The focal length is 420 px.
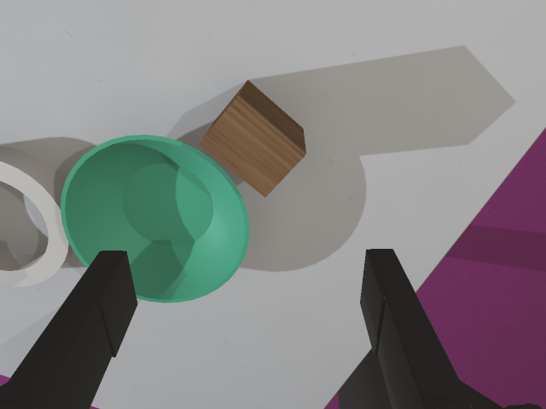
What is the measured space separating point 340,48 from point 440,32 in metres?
0.061

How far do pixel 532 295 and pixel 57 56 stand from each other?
53.17 inches

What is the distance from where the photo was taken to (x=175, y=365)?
383 mm

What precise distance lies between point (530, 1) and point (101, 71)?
269mm

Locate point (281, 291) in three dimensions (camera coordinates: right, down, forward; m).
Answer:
(0.007, 0.072, 0.344)

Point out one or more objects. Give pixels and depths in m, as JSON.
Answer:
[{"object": "block", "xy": [256, 140], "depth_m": 0.232}, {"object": "bowl", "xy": [157, 216], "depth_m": 0.313}]

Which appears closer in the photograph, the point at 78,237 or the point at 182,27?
the point at 182,27

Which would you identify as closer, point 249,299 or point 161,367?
point 249,299

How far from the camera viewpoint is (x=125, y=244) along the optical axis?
1.037 feet

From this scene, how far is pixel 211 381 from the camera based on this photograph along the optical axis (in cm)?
39.0

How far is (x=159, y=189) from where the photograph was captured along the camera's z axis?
0.998 ft

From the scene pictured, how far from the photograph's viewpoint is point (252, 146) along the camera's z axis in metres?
0.233

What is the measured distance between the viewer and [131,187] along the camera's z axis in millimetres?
304

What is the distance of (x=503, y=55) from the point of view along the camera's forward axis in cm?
26.1

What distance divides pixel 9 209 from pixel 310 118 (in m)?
0.238

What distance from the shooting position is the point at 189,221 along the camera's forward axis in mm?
315

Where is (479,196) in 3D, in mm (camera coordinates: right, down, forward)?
(150, -6, 302)

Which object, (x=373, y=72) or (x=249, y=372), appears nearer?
(x=373, y=72)
